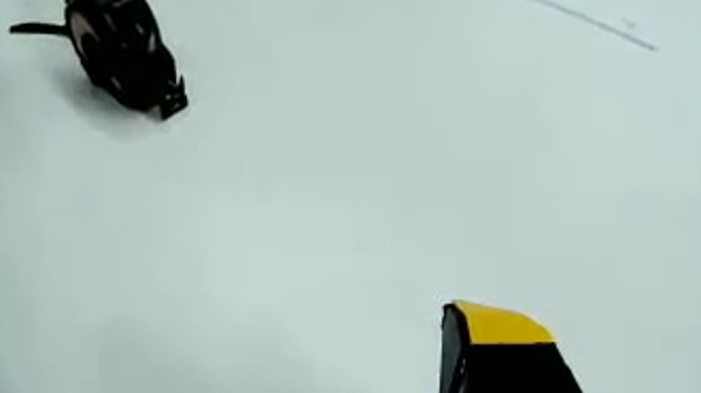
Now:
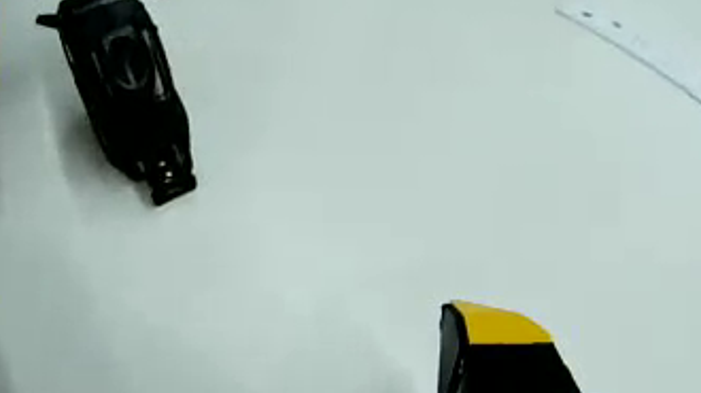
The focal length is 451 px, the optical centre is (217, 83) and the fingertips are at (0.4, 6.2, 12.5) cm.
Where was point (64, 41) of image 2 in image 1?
[76, 18]
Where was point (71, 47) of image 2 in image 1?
[86, 17]
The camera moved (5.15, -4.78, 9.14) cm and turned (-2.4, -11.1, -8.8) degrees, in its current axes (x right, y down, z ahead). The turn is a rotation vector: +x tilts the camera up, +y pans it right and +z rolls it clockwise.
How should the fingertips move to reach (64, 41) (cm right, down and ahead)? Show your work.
In image 1: (76, 18)
Lens distortion: small
Corrected for the turn = (76, 18) rotated by (2.4, 11.1, 8.8) degrees = (179, -12)
Parallax in x = 179 − 64 = 115 px
Pixels from centre = 179 − 217 = -38 px
Depth = (focal length × move right − pixels from centre × move ahead) ÷ parallax = (451 × 5.15 − (-38) × 9.14) ÷ 115 = (2322.65 − (-347.32)) ÷ 115 = 2669.97 ÷ 115 = 23.2 cm
Right of the camera ≈ -8.2 cm
Down from the camera ≈ -2.2 cm
From the fingertips = (right, down, depth) − fingertips = (-8.2, -2.2, 23.2) − (0.4, 6.2, 12.5) = (-8.6, -8.4, 10.7) cm
Between the fingers? no
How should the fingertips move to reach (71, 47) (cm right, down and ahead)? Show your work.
In image 1: (86, 17)
Lens distortion: small
Corrected for the turn = (86, 17) rotated by (2.4, 11.1, 8.8) degrees = (188, -12)
Parallax in x = 188 − 71 = 117 px
Pixels from centre = 188 − 217 = -29 px
Depth = (focal length × move right − pixels from centre × move ahead) ÷ parallax = (451 × 5.15 − (-29) × 9.14) ÷ 117 = (2322.65 − (-265.06)) ÷ 117 = 2587.71 ÷ 117 = 22.1 cm
Right of the camera ≈ -7.4 cm
Down from the camera ≈ -1.8 cm
From the fingertips = (right, down, depth) − fingertips = (-7.4, -1.8, 22.1) − (0.4, 6.2, 12.5) = (-7.8, -8.0, 9.6) cm
Between the fingers? no
